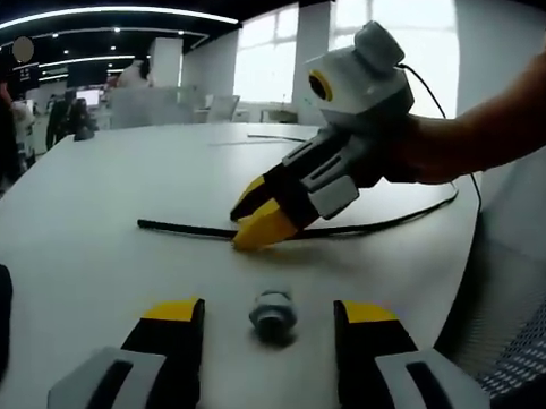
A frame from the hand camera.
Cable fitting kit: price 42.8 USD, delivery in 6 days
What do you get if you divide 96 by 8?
Dividing 96 by 8 gives 12.
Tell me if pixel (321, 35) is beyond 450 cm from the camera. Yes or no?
no
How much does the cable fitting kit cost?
42.8 USD
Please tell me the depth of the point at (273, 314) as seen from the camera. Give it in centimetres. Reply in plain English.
The point at (273, 314) sits about 10.5 cm away.
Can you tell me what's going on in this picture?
A gripper with yellow-tipped fingers, with a person's arm behind it, is at a black cable on a white table in an office-like room, while a small metal fitting sits between another gripper's fingers in the foreground.
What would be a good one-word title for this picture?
Gripping
